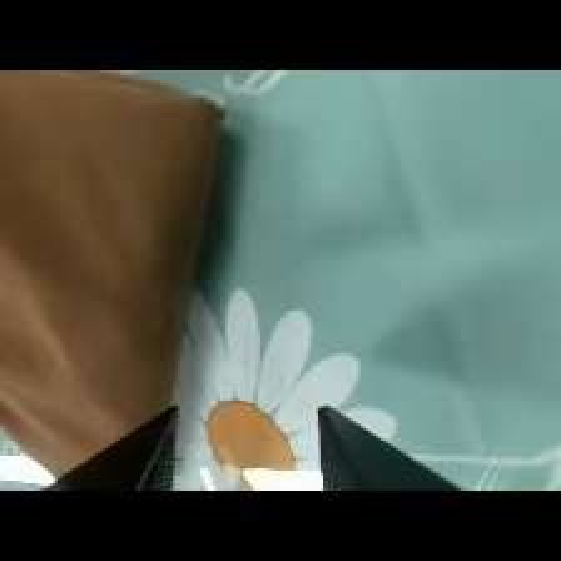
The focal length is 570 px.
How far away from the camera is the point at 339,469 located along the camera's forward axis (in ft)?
0.55

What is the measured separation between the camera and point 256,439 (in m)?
0.22

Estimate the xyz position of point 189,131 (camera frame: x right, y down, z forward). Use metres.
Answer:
(-0.017, -0.055, 0.176)

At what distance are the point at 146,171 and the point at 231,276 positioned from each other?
0.04 metres

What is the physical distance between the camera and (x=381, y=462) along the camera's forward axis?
0.15m

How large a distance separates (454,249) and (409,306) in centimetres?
2.1

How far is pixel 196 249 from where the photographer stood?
0.652 feet

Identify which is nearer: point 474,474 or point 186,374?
point 474,474

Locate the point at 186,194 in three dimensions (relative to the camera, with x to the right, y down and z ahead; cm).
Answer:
(-1.8, -3.8, 18.5)

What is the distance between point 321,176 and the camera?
163 mm

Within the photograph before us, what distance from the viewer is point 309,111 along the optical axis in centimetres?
15.9

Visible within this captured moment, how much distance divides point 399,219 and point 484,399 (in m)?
0.05

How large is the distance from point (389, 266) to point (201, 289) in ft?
0.25

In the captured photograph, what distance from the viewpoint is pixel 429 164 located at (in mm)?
143

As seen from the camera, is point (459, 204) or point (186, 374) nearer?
point (459, 204)

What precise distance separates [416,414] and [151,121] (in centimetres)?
12.0

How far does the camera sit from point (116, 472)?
0.458 feet

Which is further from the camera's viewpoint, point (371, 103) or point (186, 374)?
point (186, 374)

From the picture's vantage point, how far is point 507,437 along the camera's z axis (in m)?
0.15

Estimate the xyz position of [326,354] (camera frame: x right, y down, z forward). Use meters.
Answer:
(0.027, 0.014, 0.183)

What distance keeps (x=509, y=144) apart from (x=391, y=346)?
2.48 inches
